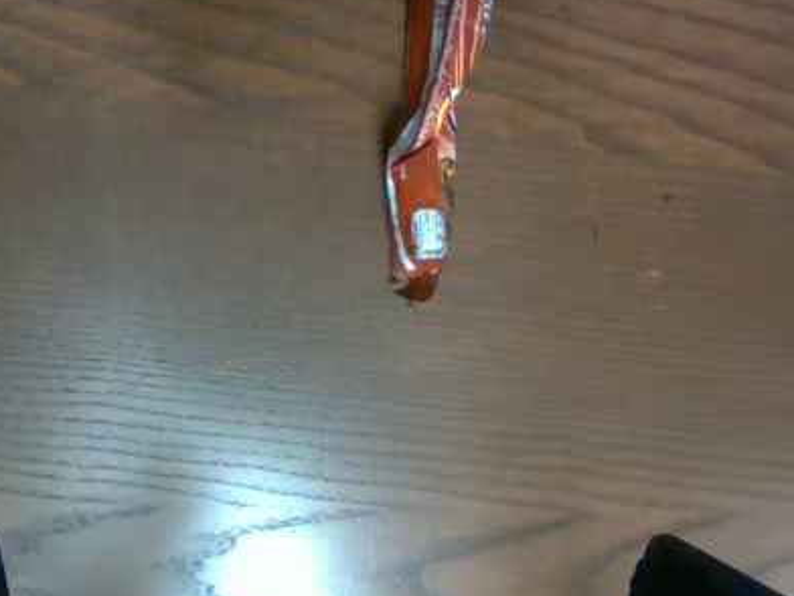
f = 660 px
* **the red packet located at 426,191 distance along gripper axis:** 18.2 centimeters
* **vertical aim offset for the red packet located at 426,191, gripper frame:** 1.1 centimeters up
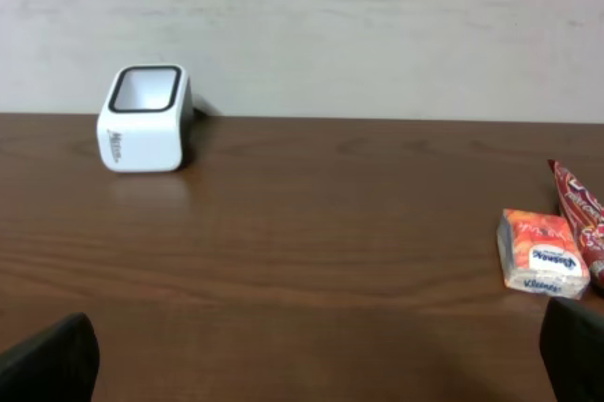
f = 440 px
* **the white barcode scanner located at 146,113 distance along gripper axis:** 38.4 centimeters
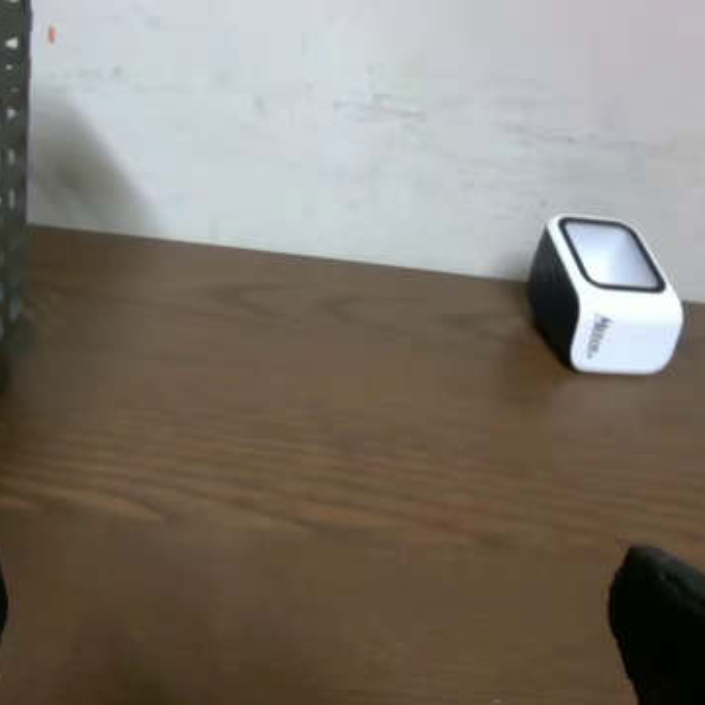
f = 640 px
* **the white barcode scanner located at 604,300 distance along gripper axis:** 37.0 centimeters
